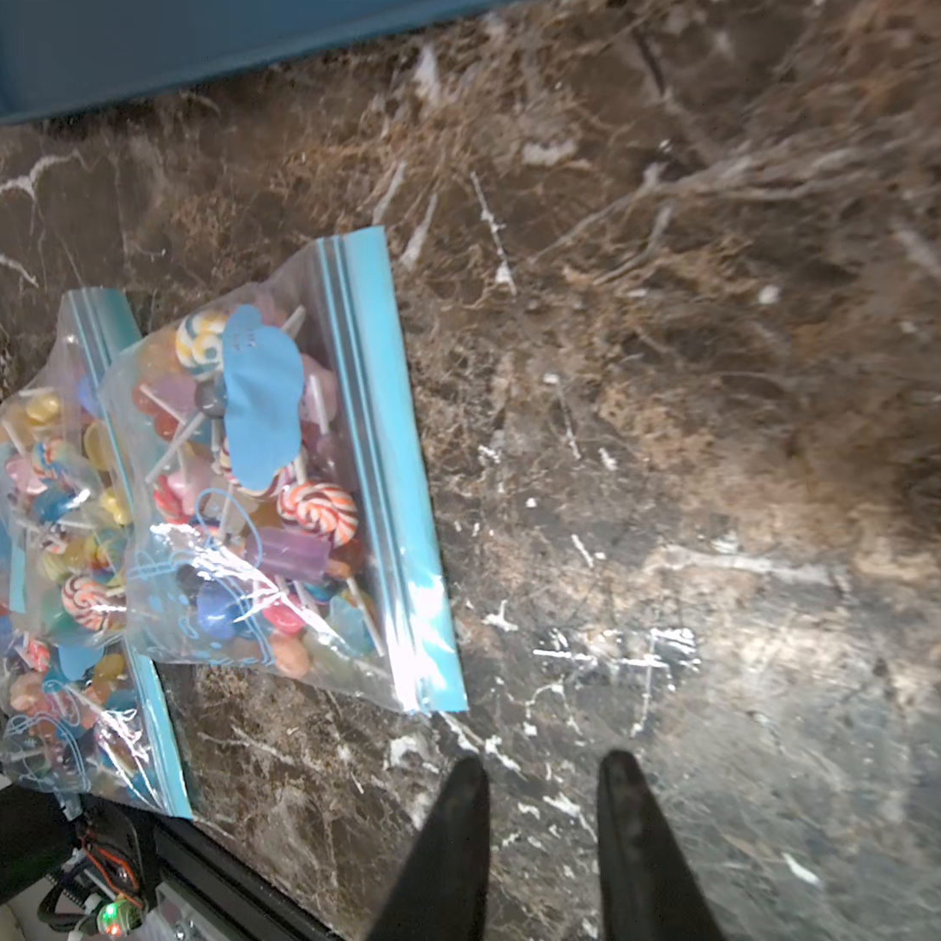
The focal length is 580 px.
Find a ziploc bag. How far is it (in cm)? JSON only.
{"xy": [284, 565], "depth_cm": 21.2}
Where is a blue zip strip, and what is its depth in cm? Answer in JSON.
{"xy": [359, 286], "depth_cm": 18.7}
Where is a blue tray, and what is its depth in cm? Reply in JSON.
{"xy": [74, 26], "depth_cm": 24.5}
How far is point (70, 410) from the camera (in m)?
0.278
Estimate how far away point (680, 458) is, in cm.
15.1
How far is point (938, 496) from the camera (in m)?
0.124
